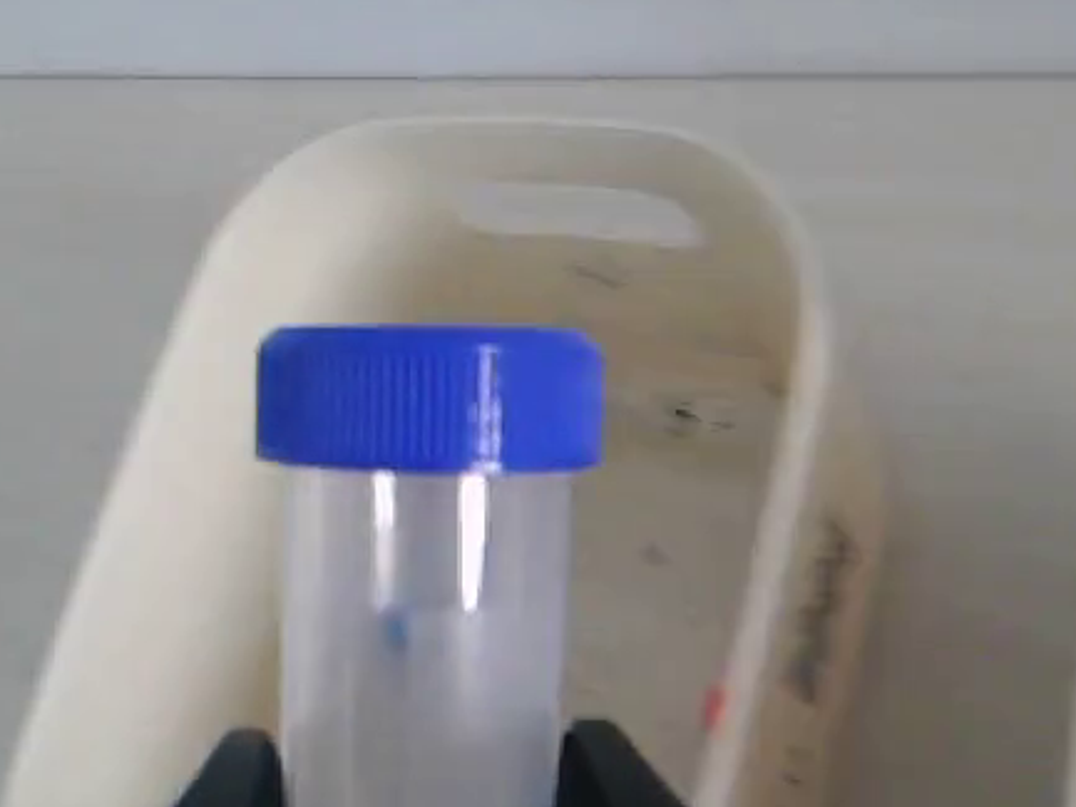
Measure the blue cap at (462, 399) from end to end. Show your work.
Physical size ≈ 3.0 cm
Edge pixels: (257, 399), (605, 399)
Size in the image = 605 - 257 = 348 px
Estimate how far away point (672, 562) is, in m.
0.395
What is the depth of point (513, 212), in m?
0.366
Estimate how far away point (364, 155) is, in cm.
34.3
